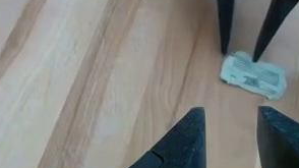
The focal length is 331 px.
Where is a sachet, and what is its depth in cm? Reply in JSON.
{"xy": [255, 76], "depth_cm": 26.5}
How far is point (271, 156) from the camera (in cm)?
9.0
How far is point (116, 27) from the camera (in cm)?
23.6
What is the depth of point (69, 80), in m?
0.211
